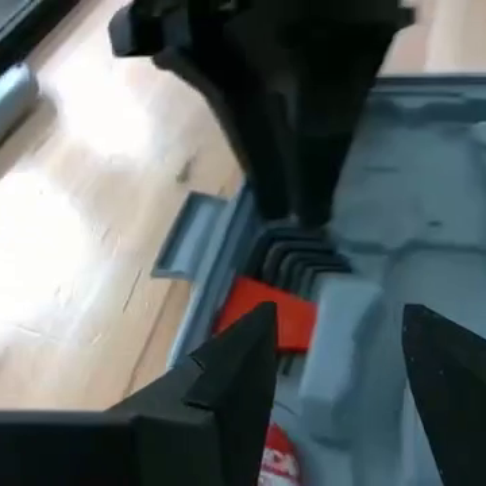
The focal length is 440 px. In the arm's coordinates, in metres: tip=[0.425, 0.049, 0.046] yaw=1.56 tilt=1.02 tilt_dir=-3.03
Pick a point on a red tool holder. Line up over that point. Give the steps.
Red tool holder: at (294, 323)
Where the gripper would land: (353, 373)
Gap right in the picture ≈ -0.019 m
Gap up in the picture ≈ 0.022 m
Picture right, in the arm's axes = (cos(yaw), sin(yaw)) = (cos(1.56), sin(1.56)) = (0.011, 1.000)
Picture up, in the arm's axes = (-sin(yaw), cos(yaw)) = (-1.000, 0.011)
Move = gap right * picture right + gap up * picture up = -0.019 * (0.011, 1.000) + 0.022 * (-1.000, 0.011) = (-0.022, -0.019) m
New position = tip + move = (0.425, 0.049) + (-0.022, -0.019) = (0.403, 0.030) m
Distance to move = sqrt((-0.022)^2 + (-0.019)^2) = 0.029 m
Already lined up (within 0.02 m)? 0.029 >= 0.02, so no
